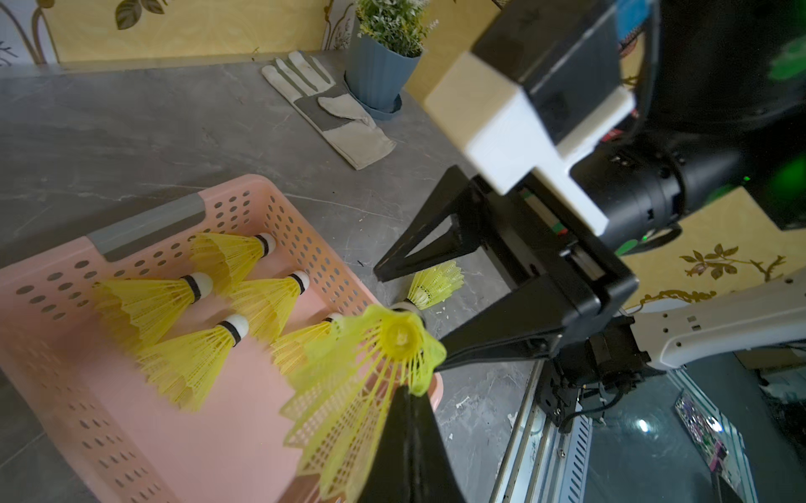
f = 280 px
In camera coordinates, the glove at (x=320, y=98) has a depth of 52.4 cm.
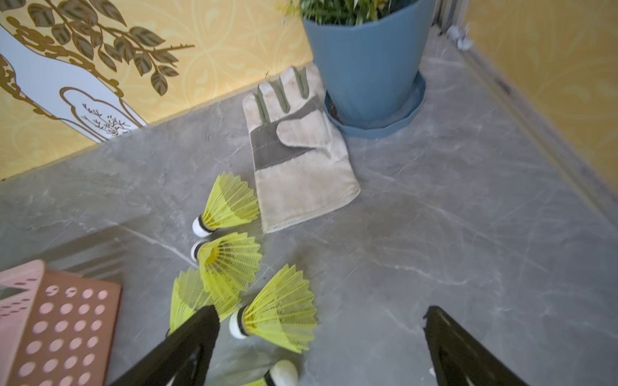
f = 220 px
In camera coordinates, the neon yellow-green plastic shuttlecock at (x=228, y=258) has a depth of 25.9 cm.
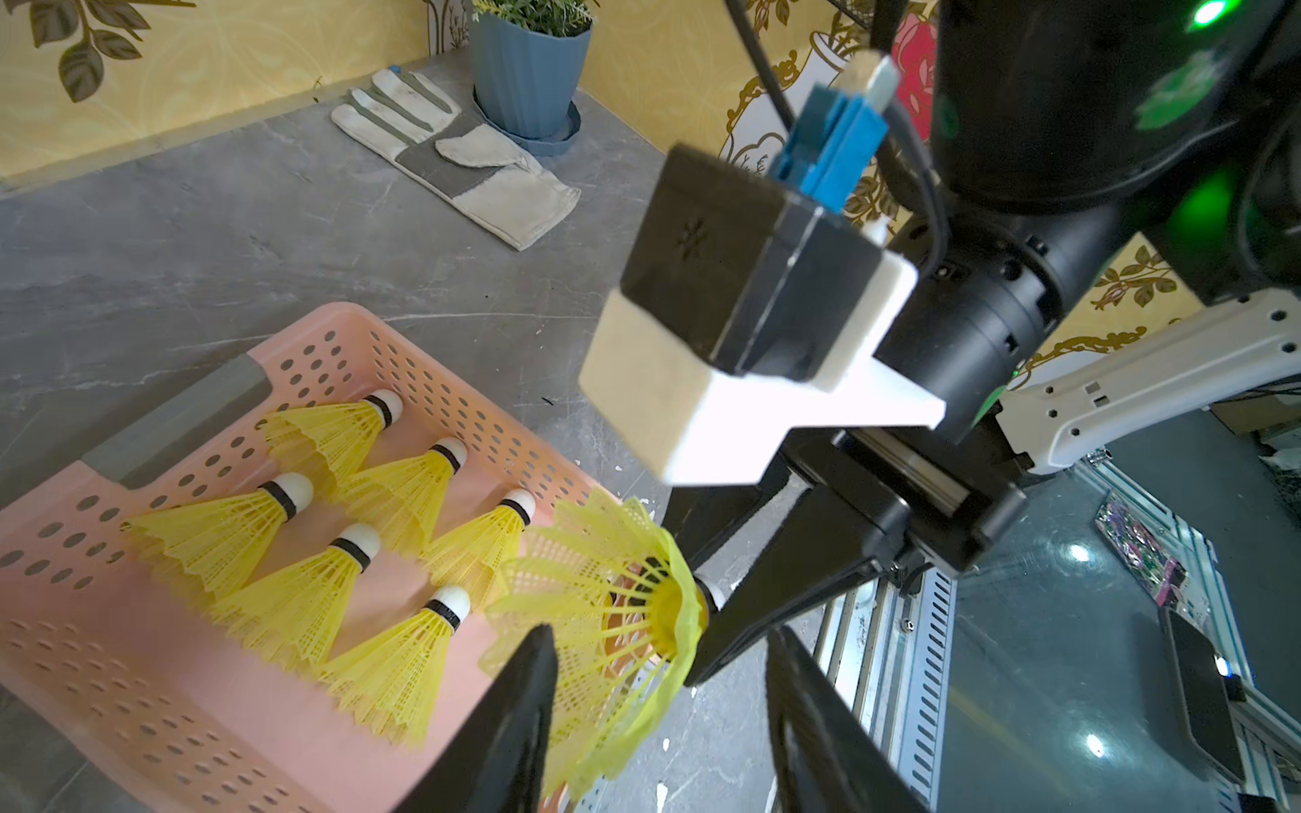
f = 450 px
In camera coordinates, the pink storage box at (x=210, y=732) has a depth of 23.6 cm.
